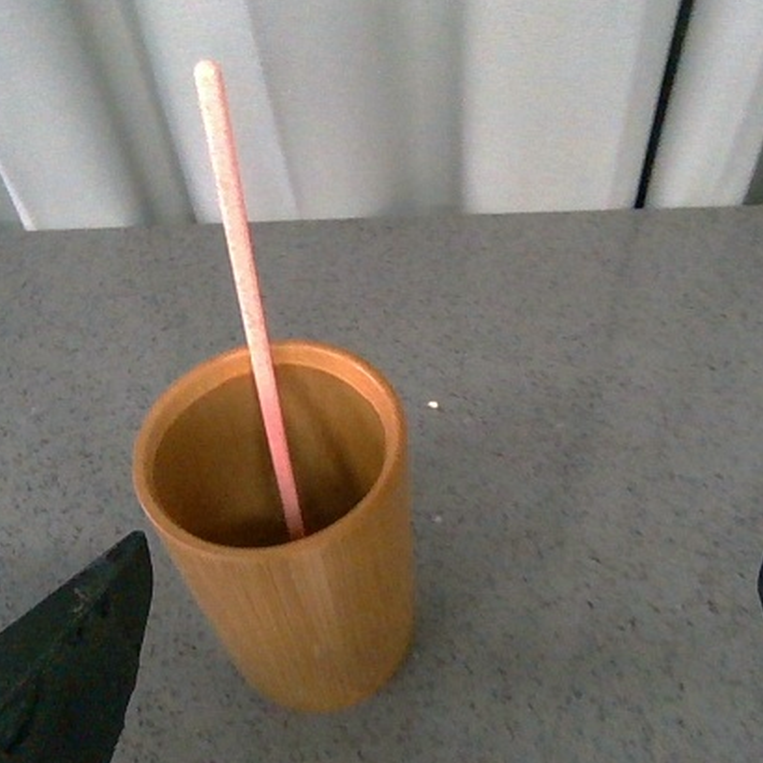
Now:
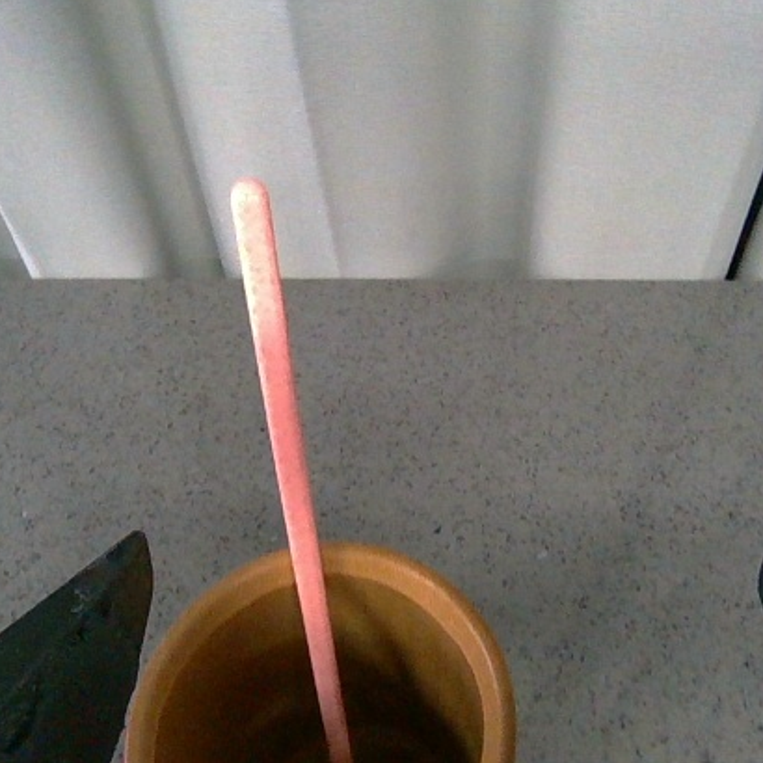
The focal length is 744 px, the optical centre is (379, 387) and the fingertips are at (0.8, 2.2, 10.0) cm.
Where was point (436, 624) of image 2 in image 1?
[360, 398]
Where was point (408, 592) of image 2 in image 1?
[335, 373]
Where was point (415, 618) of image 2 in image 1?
[343, 398]
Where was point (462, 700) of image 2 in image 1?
[380, 464]
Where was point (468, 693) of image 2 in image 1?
[384, 455]
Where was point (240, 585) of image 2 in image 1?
[210, 372]
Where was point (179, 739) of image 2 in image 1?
[165, 502]
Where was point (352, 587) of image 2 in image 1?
[296, 378]
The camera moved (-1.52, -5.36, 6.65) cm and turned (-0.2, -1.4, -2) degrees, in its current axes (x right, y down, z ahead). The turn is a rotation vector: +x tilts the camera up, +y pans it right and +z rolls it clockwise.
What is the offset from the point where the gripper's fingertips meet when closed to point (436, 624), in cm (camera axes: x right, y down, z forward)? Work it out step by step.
Match in image 1: (360, 398)
Lens distortion: small
Without the rotation = (360, 398) rotated by (0.2, 1.4, 2) degrees = (378, 395)
Parallax in y = 395 - 624 = -229 px
Pixels from centre = 395 - 387 = 8 px
Depth = (focal length · move down - pixels from centre · move ahead) / parallax = (744 · (-5.36) - 8 · 6.65) / (-229) = (-3987.84 - 53.2) / (-229) = -4041.04 / (-229) = 17.6 cm
Right of the camera = (x - centre x) · depth / focal length = (436 - 379) · 17.6 / 744 = 1.3 cm
Down from the camera = (y - centre y) · depth / focal length = (624 - 387) · 17.6 / 744 = 5.6 cm
From the fingertips = (right, down, depth) - fingertips = (1.3, 5.6, 17.6) - (0.8, 2.2, 10.0) = (0.5, 3.4, 7.6) cm
Between the fingers? no
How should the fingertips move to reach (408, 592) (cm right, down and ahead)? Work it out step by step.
Match in image 1: (335, 373)
Lens distortion: small
Without the rotation = (335, 373) rotated by (0.2, 1.4, 2) degrees = (354, 369)
Parallax in y = 369 - 592 = -223 px
Pixels from centre = 369 - 387 = -18 px
Depth = (focal length · move down - pixels from centre · move ahead) / parallax = (744 · (-5.36) - (-18) · 6.65) / (-223) = (-3987.84 - (-119.7)) / (-223) = -3868.14 / (-223) = 17.3 cm
Right of the camera = (x - centre x) · depth / focal length = (408 - 379) · 17.3 / 744 = 0.7 cm
Down from the camera = (y - centre y) · depth / focal length = (592 - 387) · 17.3 / 744 = 4.8 cm
From the fingertips = (right, down, depth) - fingertips = (0.7, 4.8, 17.3) - (0.8, 2.2, 10.0) = (-0.1, 2.6, 7.3) cm
Between the fingers? no
